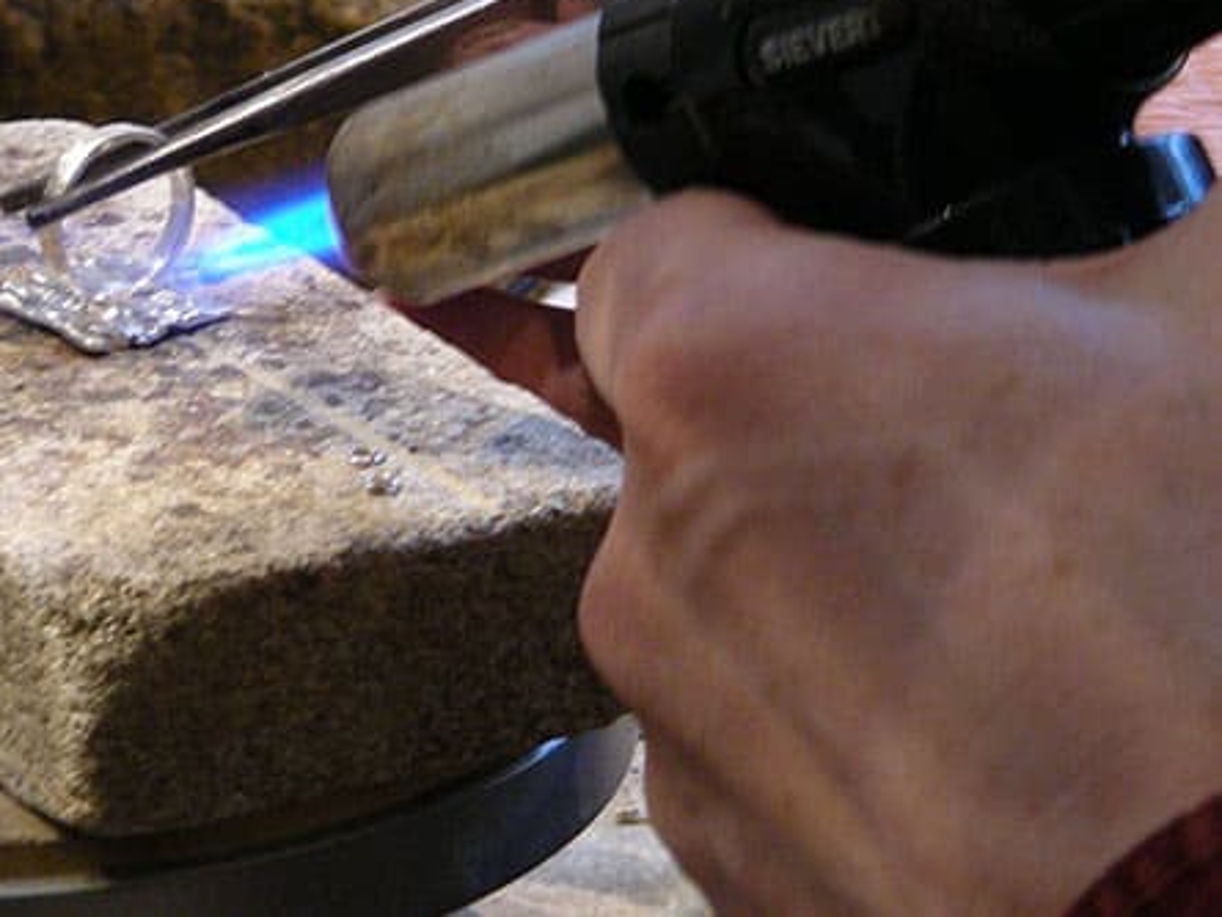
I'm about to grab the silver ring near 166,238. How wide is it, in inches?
~0.9 inches.
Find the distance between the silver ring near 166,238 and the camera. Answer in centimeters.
~60.6 centimeters.
